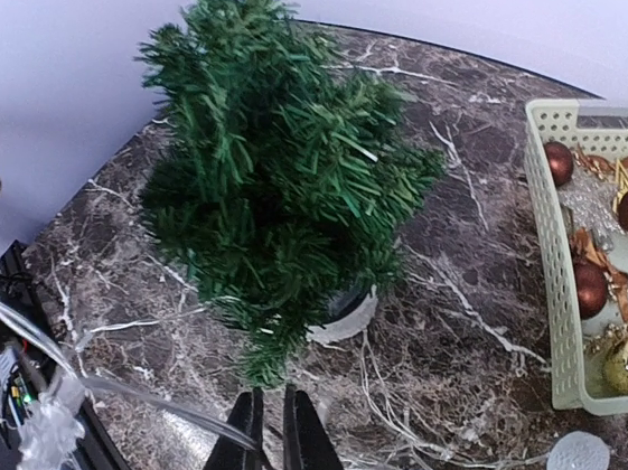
the pale green basket located at column 552, row 116 in-plane end effector correction = right: 28.5 cm / up: 4.1 cm
the pot located at column 353, row 309 distance (gripper tips) = 20.1 cm
the pale green basket located at column 552, row 116 forward offset from fingertips along the gripper's pointing direction = 26.2 cm
